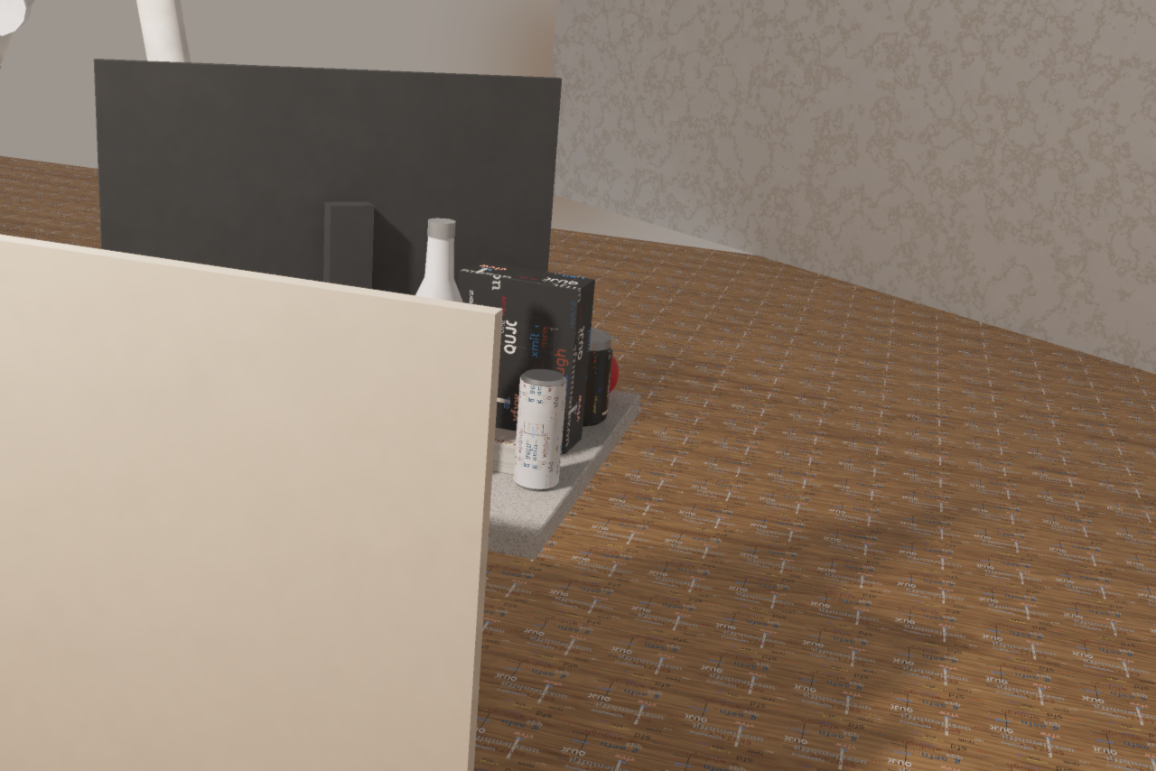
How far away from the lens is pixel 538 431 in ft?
4.646

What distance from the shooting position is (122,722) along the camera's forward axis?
126.1 centimetres

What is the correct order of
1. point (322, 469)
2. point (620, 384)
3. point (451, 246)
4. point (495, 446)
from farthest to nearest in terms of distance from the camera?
1. point (620, 384)
2. point (495, 446)
3. point (451, 246)
4. point (322, 469)

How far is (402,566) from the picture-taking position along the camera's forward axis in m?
1.122

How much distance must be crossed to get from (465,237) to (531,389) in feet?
1.056

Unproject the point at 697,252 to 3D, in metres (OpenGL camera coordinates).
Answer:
(0.574, 0.639, -5.992)

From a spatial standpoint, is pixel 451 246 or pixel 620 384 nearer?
pixel 451 246

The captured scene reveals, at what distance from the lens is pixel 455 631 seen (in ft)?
3.697

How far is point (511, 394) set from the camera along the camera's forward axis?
1.562 meters

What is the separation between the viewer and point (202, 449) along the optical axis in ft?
3.748

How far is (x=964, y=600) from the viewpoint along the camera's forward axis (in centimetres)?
269.7

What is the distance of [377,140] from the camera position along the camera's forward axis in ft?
5.064

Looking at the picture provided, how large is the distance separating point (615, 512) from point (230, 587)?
1869mm

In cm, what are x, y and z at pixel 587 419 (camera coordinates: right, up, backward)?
(1.3, -4.5, -165.5)

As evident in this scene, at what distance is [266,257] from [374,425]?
0.518m

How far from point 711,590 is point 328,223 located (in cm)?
141.3

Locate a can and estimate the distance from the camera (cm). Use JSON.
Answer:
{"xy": [539, 430], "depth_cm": 141.6}

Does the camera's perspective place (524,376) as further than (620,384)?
No
